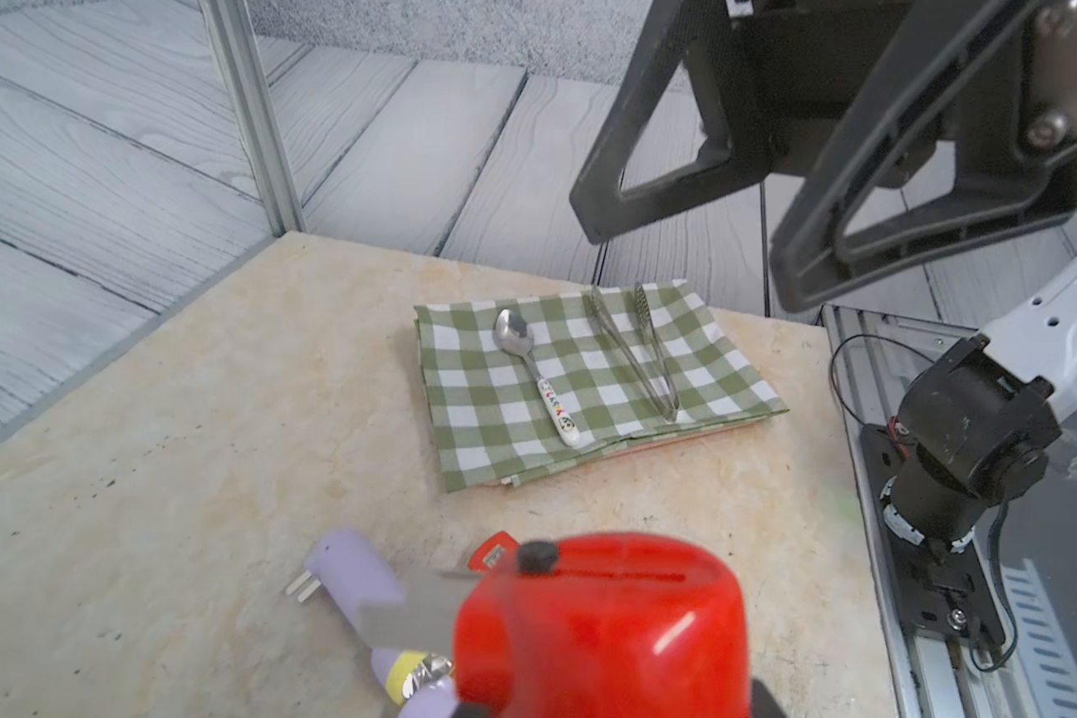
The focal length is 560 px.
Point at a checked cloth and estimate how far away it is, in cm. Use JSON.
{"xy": [474, 435], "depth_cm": 46.1}
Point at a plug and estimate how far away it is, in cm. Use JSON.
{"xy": [410, 607], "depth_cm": 33.1}
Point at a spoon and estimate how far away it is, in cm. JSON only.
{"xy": [534, 366], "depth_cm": 52.5}
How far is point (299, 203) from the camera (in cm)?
73.0
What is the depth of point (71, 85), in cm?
49.3
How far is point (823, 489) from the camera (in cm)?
47.3
